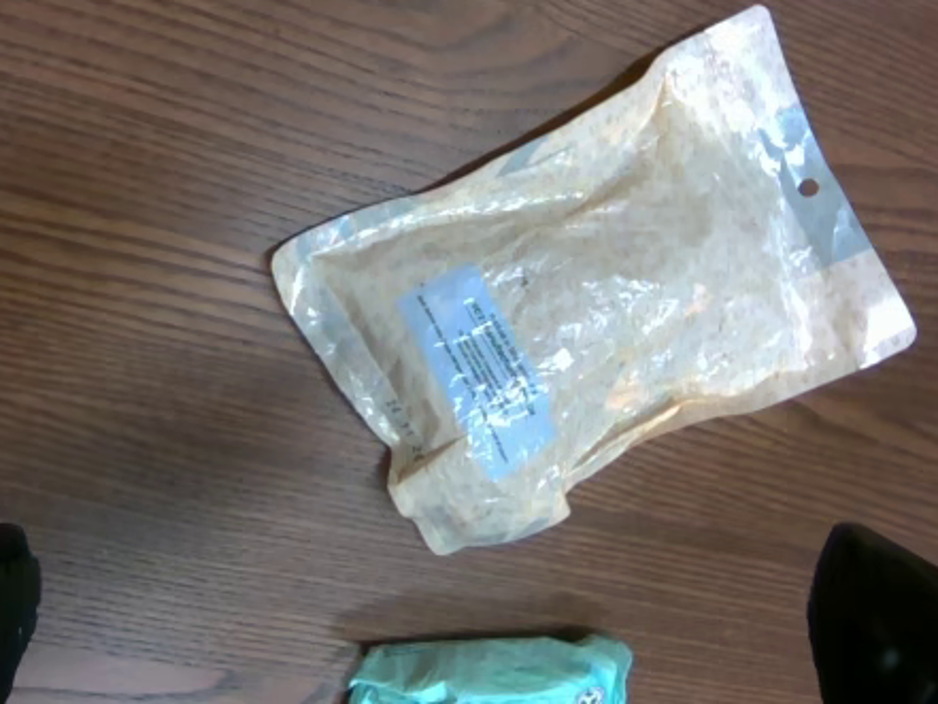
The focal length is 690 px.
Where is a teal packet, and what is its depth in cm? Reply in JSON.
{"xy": [517, 671], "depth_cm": 27.5}
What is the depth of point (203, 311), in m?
0.261
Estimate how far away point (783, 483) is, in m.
0.323
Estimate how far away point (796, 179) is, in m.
0.288
